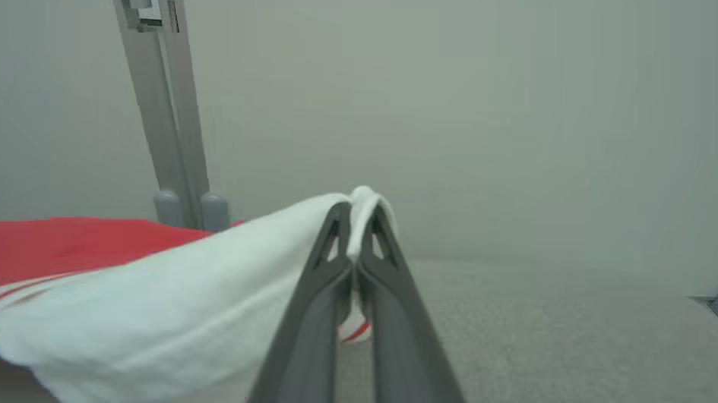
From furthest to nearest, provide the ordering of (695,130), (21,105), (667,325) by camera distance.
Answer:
1. (695,130)
2. (21,105)
3. (667,325)

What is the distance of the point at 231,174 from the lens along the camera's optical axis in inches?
21.23

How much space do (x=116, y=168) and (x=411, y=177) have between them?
42.8 centimetres

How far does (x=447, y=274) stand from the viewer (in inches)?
11.70

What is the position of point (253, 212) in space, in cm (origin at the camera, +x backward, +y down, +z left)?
(-57.6, 1.7, 16.3)

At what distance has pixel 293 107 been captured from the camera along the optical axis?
0.483 meters

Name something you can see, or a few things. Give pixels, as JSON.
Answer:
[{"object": "white sleeve", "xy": [175, 322]}]

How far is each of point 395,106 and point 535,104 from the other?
181 millimetres

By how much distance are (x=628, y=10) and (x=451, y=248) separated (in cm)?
39.6

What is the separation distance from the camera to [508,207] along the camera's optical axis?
1.925 ft

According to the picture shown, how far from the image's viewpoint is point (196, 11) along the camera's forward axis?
0.413 meters

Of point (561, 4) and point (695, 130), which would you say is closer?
point (561, 4)

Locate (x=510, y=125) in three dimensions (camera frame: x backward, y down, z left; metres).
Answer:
(-0.508, -0.102, -0.204)

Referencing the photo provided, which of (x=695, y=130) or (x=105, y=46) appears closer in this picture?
(x=105, y=46)

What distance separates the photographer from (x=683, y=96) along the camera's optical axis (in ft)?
1.609

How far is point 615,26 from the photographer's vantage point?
0.439m

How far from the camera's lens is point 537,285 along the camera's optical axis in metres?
0.295

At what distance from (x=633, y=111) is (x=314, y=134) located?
42.5 centimetres
